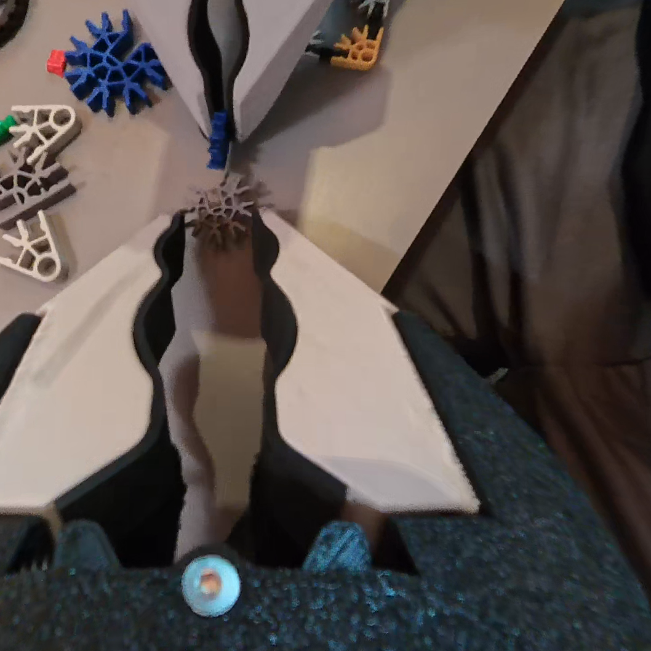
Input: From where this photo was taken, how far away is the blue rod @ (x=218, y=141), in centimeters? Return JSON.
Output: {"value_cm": 14.3}
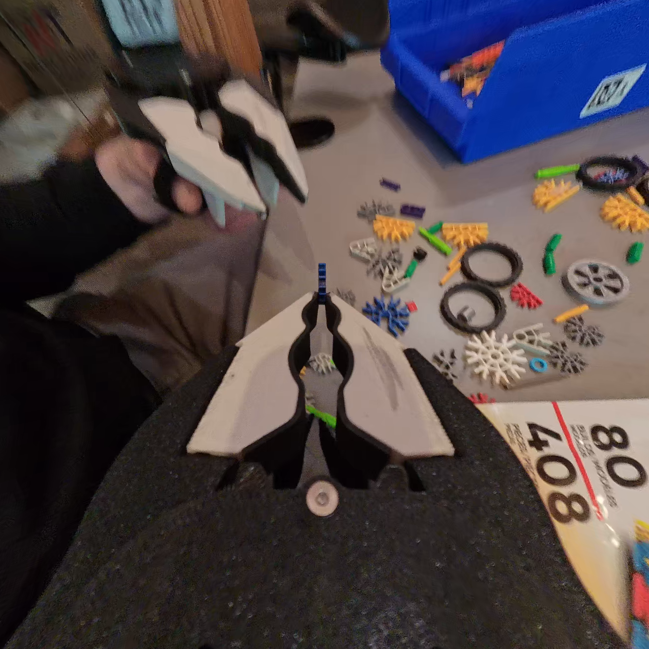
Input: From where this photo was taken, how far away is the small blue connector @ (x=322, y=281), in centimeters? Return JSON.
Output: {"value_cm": 14.2}
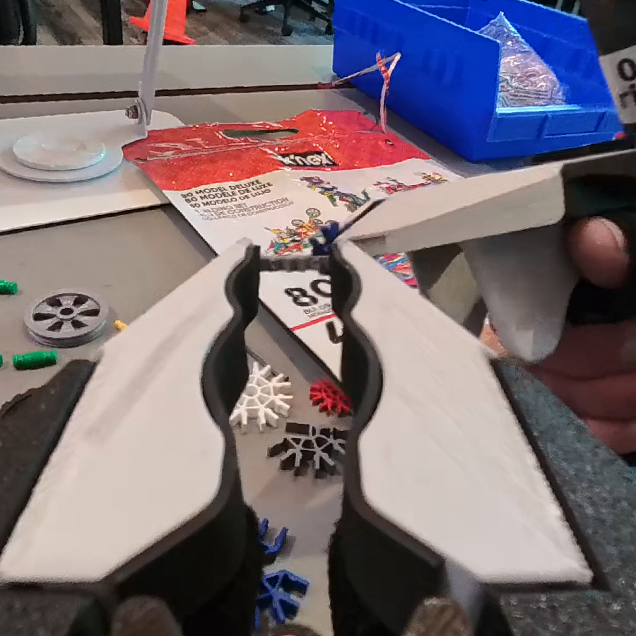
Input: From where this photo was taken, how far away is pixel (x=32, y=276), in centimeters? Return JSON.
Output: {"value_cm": 29.9}
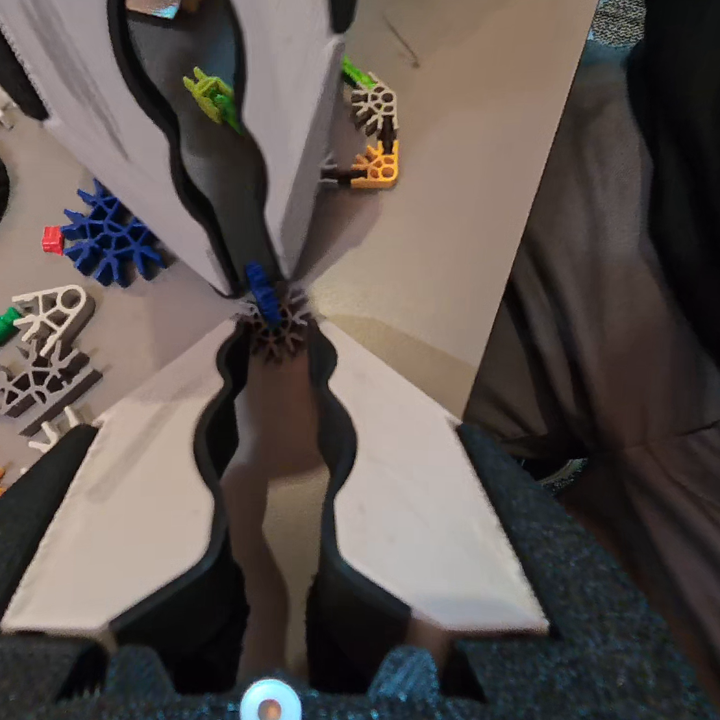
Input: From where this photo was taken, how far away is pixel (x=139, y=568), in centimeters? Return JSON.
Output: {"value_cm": 6.5}
